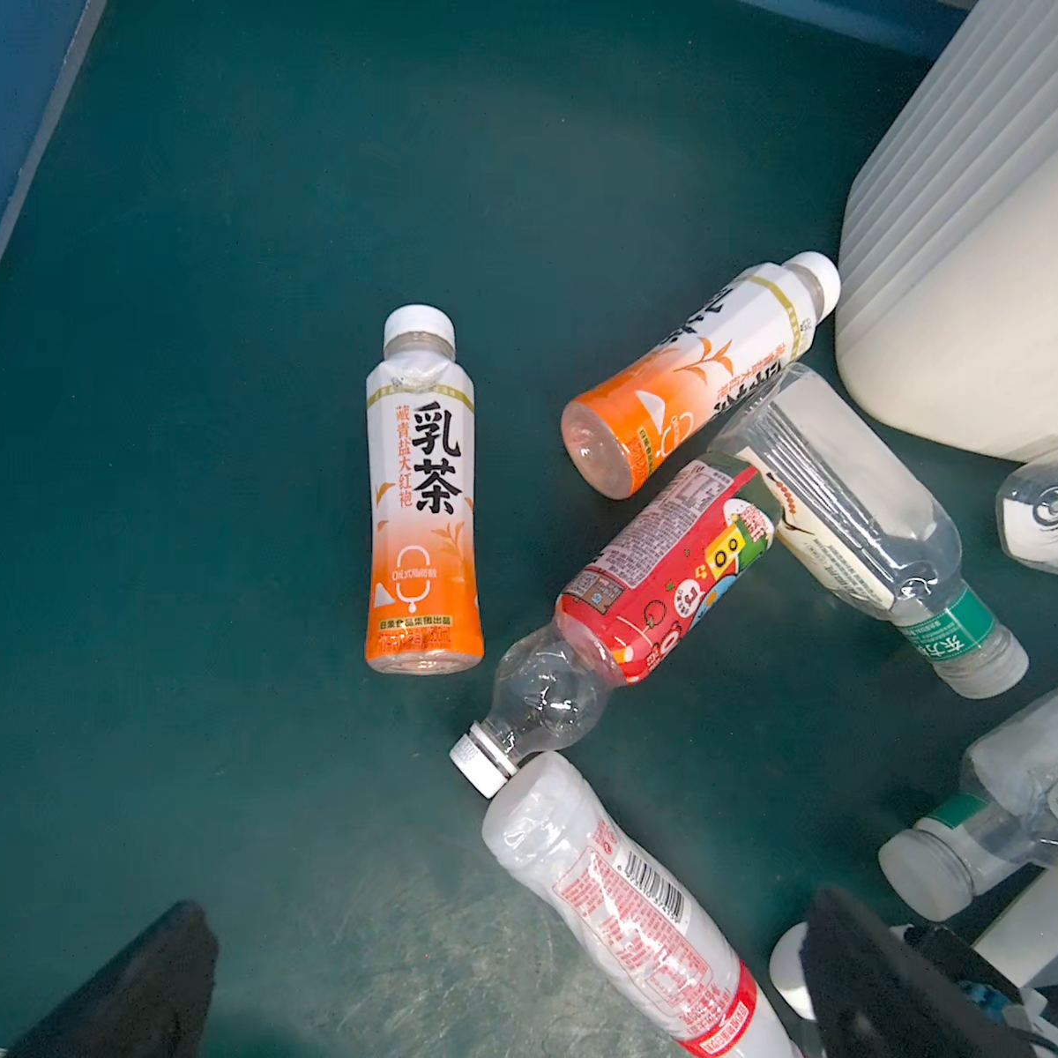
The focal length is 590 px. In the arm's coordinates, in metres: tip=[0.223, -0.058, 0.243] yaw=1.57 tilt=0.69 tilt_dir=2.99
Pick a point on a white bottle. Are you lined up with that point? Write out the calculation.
White bottle: at (622, 917)
Going straight down, the gripper lands at: (444, 772)
Offset right in the picture ≈ 0.079 m
Offset up in the picture ≈ -0.056 m
Picture right, in the arm's axes = (cos(yaw), sin(yaw)) = (cos(1.57), sin(1.57)) = (0.001, 1.000)
Picture up, in the arm's axes = (-sin(yaw), cos(yaw)) = (-1.000, 0.001)
Move = offset right × picture right + offset up × picture up = 0.079 × (0.001, 1.000) + (-0.056) × (-1.000, 0.001) = (0.056, 0.079) m
Goal = tip + move = (0.223, -0.058) + (0.056, 0.079) = (0.279, 0.021) m
Distance to move = √(0.056² + 0.079²) = 0.097 m
Lined up (within 0.02 m)? 0.097 ≥ 0.02, so no
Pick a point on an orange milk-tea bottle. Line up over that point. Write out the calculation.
Orange milk-tea bottle: at (424, 495)
Going straight down, the gripper lands at: (444, 772)
Offset right in the picture ≈ -0.013 m
Offset up in the picture ≈ 0.128 m
Picture right, in the arm's axes = (cos(yaw), sin(yaw)) = (cos(1.57), sin(1.57)) = (0.001, 1.000)
Picture up, in the arm's axes = (-sin(yaw), cos(yaw)) = (-1.000, 0.001)
Move = offset right × picture right + offset up × picture up = -0.013 × (0.001, 1.000) + 0.128 × (-1.000, 0.001) = (-0.128, -0.013) m
Goal = tip + move = (0.223, -0.058) + (-0.128, -0.013) = (0.095, -0.071) m
Distance to move = √((-0.128)² + (-0.013)²) = 0.129 m
Already lined up (within 0.02 m)? 0.129 ≥ 0.02, so no
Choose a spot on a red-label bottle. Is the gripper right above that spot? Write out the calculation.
Red-label bottle: at (658, 569)
Going straight down, the gripper lands at: (444, 772)
Offset right in the picture ≈ 0.103 m
Offset up in the picture ≈ 0.093 m
Picture right, in the arm's axes = (cos(yaw), sin(yaw)) = (cos(1.57), sin(1.57)) = (0.001, 1.000)
Picture up, in the arm's axes = (-sin(yaw), cos(yaw)) = (-1.000, 0.001)
Move = offset right × picture right + offset up × picture up = 0.103 × (0.001, 1.000) + 0.093 × (-1.000, 0.001) = (-0.093, 0.103) m
Goal = tip + move = (0.223, -0.058) + (-0.093, 0.103) = (0.130, 0.045) m
Distance to move = √((-0.093)² + 0.103²) = 0.139 m
Lined up (within 0.02 m)? 0.139 ≥ 0.02, so no
